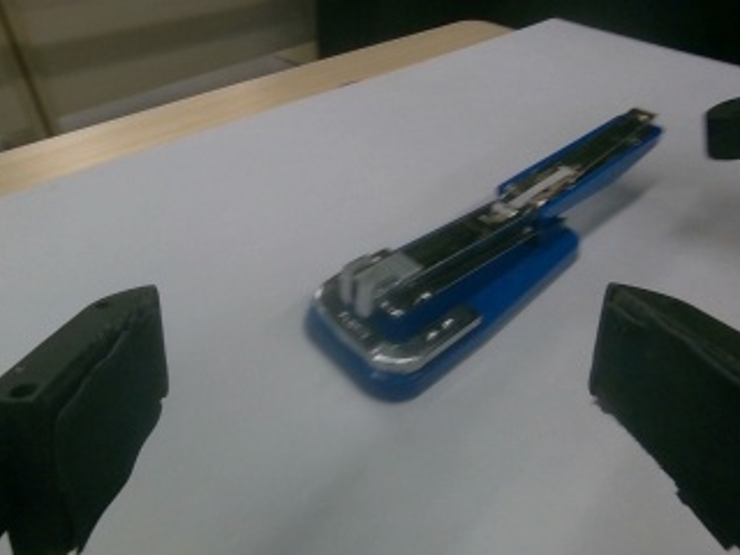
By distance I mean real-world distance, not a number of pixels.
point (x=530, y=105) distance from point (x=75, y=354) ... 0.372 m
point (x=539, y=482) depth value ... 0.165 m
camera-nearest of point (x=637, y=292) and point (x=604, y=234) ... point (x=637, y=292)
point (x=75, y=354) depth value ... 0.066 m
